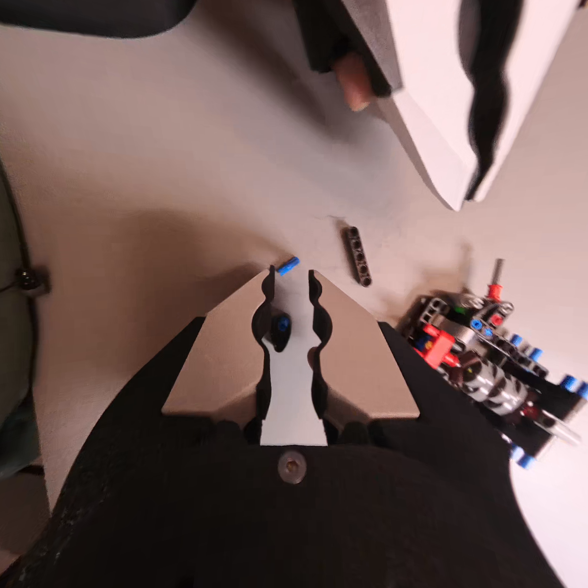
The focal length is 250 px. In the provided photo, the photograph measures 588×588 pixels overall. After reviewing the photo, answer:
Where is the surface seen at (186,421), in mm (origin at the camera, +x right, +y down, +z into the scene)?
(-27, 32, 61)

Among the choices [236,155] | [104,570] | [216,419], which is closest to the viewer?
[104,570]

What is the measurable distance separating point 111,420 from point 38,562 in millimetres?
24

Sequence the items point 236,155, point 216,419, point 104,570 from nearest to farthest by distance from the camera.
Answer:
point 104,570 < point 216,419 < point 236,155

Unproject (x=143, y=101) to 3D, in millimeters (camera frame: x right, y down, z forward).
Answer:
(-99, -127, 163)

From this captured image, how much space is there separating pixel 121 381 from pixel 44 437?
78 millimetres

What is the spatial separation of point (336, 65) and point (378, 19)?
3.5 cm

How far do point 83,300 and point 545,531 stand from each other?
363 millimetres

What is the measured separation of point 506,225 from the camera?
6.15 inches

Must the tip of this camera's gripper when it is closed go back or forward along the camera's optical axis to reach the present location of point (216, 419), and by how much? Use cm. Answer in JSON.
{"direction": "back", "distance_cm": 9.0}

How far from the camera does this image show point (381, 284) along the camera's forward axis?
0.539 feet

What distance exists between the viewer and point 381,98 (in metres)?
0.086

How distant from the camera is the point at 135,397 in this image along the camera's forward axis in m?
0.067

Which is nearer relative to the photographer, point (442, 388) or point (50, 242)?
point (442, 388)

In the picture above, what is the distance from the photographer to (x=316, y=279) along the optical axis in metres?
0.121

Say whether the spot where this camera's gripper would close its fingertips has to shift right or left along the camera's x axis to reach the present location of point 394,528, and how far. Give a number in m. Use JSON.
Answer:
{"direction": "right", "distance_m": 0.017}

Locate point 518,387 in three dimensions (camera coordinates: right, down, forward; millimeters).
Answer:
(126, 53, 139)

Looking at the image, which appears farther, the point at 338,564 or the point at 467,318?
the point at 467,318

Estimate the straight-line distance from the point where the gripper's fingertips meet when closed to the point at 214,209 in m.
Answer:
0.070

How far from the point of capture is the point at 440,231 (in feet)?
0.522

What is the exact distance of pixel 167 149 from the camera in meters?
0.165

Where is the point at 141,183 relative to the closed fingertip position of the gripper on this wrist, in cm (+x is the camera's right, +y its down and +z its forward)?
(-10.4, -6.0, 1.5)

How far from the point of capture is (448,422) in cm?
6.1

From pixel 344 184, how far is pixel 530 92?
89 millimetres

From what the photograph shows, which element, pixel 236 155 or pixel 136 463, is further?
pixel 236 155

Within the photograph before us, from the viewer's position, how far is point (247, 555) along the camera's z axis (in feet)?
0.128

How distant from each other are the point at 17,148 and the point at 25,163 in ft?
0.037
